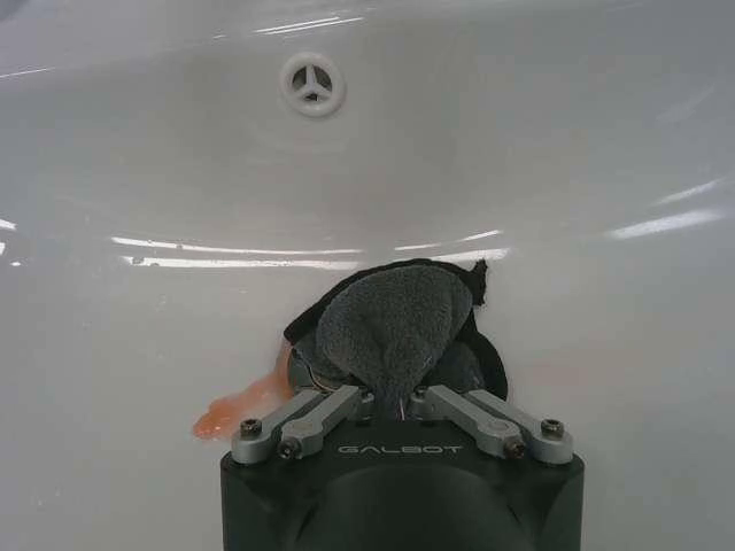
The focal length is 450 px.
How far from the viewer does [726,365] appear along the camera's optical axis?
0.643ft

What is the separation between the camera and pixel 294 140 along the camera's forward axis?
0.22 m

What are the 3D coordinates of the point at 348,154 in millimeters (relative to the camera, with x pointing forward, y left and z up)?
(221, 6, 62)

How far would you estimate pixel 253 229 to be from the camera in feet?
0.81

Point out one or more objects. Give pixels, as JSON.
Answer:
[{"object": "dark grey towel", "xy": [392, 319]}]

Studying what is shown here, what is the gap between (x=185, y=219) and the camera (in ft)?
0.81

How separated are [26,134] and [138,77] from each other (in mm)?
70

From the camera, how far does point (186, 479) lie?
0.747 ft

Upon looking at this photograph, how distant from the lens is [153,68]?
0.676ft

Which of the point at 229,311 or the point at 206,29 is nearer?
the point at 206,29

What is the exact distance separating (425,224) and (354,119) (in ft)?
0.21

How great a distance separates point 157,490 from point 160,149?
176mm

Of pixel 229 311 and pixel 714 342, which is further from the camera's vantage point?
pixel 229 311

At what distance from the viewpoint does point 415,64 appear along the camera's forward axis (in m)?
0.20

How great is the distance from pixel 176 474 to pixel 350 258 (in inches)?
5.67

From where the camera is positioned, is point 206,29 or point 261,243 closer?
point 206,29

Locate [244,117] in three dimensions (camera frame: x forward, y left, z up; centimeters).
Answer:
(21.6, 5.7, 7.8)

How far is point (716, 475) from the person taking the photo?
18.5cm
